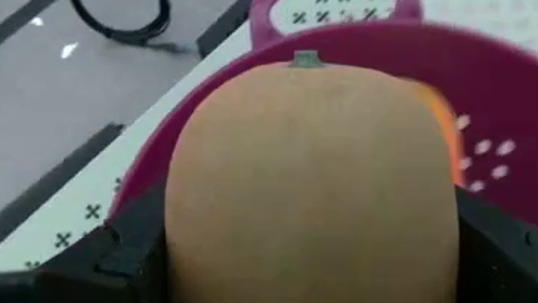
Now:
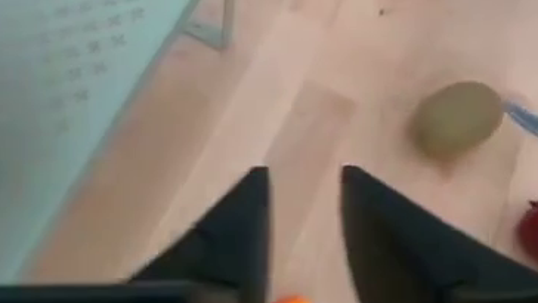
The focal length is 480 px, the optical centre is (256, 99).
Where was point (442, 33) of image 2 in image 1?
out of view
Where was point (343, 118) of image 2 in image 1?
out of view
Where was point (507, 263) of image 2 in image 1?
on the gripper
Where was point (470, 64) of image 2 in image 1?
out of view
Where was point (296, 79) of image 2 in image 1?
out of view
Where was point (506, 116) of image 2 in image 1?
out of view
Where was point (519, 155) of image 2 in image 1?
out of view
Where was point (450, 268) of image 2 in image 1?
on the gripper
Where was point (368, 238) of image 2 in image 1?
on the gripper
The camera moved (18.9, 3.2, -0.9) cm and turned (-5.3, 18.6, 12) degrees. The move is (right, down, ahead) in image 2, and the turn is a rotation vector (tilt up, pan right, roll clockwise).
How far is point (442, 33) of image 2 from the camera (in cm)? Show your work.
In image 1: out of view, so can't triangulate
Depth ~ 43.6 cm
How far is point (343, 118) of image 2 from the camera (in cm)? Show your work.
In image 1: out of view, so can't triangulate
Depth ~ 39.4 cm
